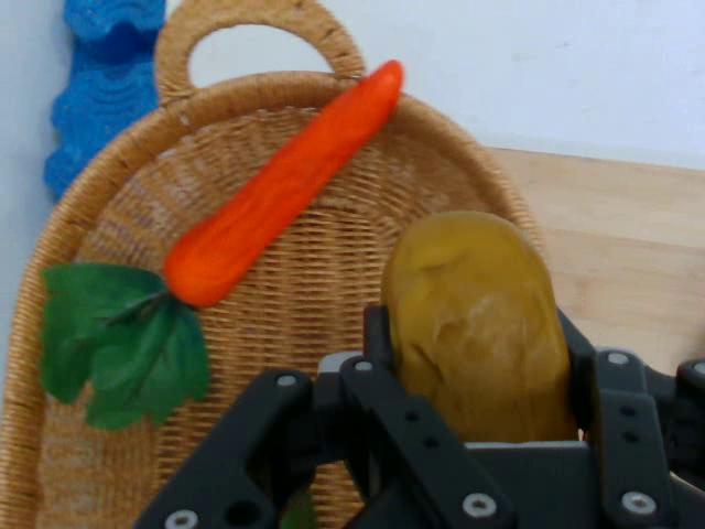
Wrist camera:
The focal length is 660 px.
the wicker basket camera distance - 0.382 m.
which farther the carrot vs the yellow-brown potato - The carrot.
the carrot width (real) - 0.030 m.
